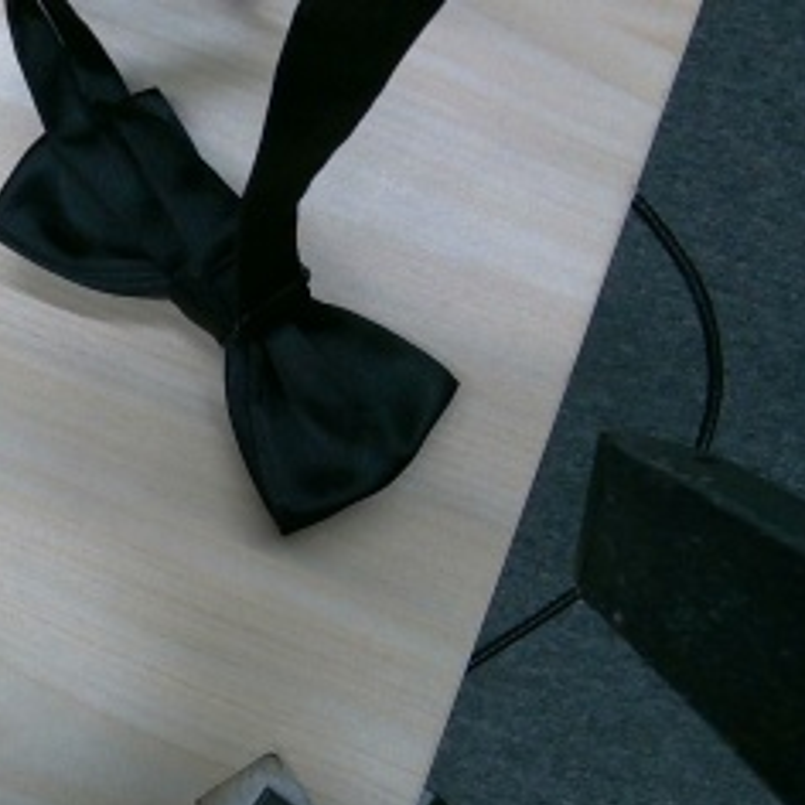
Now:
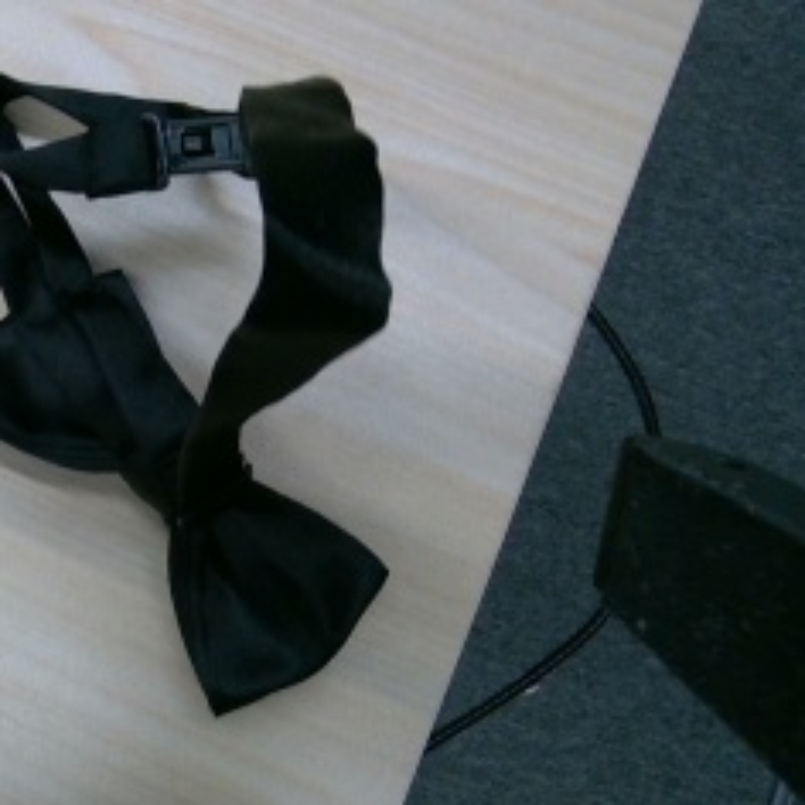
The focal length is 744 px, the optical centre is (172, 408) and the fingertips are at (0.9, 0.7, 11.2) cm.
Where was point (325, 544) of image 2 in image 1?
[390, 358]
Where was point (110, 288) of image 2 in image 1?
[147, 106]
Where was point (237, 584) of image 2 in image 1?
[297, 400]
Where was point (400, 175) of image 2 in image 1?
out of view
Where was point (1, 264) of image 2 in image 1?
[33, 75]
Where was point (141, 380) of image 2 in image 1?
[186, 188]
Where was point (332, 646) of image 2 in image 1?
[402, 461]
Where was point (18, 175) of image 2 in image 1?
out of view
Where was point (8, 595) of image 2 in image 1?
[61, 433]
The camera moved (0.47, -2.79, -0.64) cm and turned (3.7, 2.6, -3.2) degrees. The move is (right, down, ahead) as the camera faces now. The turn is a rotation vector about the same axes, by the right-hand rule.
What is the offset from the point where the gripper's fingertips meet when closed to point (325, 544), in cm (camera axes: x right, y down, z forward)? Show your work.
Match in image 1: (390, 358)
Lens distortion: small
Without the rotation = (390, 358) rotated by (-3.7, -2.6, 3.2) degrees = (355, 418)
Disparity in y = 418 - 544 = -126 px
Pixels from centre = 418 - 408 = 10 px
Depth = (focal length · move down - pixels from centre · move ahead) / disparity = (744 · (-2.79) - 10 · (-0.64)) / (-126) = (-2075.76 - (-6.4)) / (-126) = -2069.36 / (-126) = 16.4 cm
Right of the camera = (x - centre x) · depth / focal length = (325 - 172) · 16.4 / 744 = 3.4 cm
Down from the camera = (y - centre y) · depth / focal length = (544 - 408) · 16.4 / 744 = 3.0 cm
Offset = (right, down, depth) - fingertips = (3.4, 3.0, 16.4) - (0.9, 0.7, 11.2) = (2.5, 2.3, 5.2) cm
Between the fingers? no
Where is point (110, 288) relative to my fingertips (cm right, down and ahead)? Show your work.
Match in image 1: (147, 106)
Lens distortion: small
Without the rotation = (147, 106) rotated by (-3.7, -2.6, 3.2) degrees = (129, 158)
Disparity in y = 158 - 288 = -130 px
Pixels from centre = 158 - 408 = -250 px
Depth = (focal length · move down - pixels from centre · move ahead) / disparity = (744 · (-2.79) - (-250) · (-0.64)) / (-130) = (-2075.76 - 160) / (-130) = -2235.76 / (-130) = 17.2 cm
Right of the camera = (x - centre x) · depth / focal length = (110 - 172) · 17.2 / 744 = -1.4 cm
Down from the camera = (y - centre y) · depth / focal length = (288 - 408) · 17.2 / 744 = -2.8 cm
Offset = (right, down, depth) - fingertips = (-1.4, -2.8, 17.2) - (0.9, 0.7, 11.2) = (-2.3, -3.5, 6.0) cm
Between the fingers? no
